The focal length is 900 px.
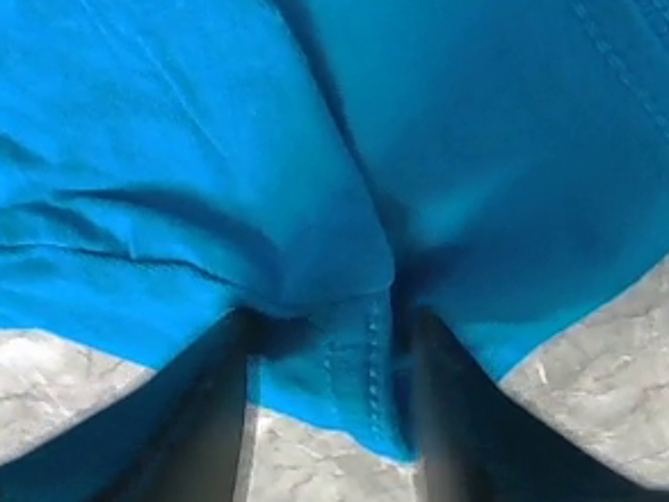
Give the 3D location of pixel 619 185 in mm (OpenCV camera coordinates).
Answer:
(40, -9, 123)

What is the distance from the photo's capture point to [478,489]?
0.259 ft

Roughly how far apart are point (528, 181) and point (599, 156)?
0.41 inches

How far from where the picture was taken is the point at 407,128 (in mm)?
125

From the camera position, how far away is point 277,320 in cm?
14.7

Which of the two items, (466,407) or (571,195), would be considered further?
(571,195)

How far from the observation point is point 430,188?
0.427ft

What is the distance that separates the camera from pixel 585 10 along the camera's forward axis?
10.8cm

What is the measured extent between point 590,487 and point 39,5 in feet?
0.323

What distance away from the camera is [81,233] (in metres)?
0.152

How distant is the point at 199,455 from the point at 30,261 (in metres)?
0.069

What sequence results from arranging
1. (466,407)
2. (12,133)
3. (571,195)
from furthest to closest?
(12,133) > (571,195) > (466,407)

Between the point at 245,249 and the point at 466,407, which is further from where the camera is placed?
the point at 245,249

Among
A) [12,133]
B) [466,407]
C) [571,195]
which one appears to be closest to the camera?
[466,407]

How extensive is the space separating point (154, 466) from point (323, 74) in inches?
2.37

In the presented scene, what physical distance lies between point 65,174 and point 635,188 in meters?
0.089

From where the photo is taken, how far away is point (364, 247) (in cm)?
13.8

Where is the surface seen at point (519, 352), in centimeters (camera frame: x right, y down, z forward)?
(3.1, 1.7, 15.0)

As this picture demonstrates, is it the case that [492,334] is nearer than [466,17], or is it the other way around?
[466,17]

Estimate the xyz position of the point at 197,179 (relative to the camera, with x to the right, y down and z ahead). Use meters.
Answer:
(-0.021, -0.011, 0.141)

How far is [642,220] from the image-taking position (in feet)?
0.413

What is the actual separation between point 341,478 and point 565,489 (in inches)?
5.50

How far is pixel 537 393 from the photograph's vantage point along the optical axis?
171mm
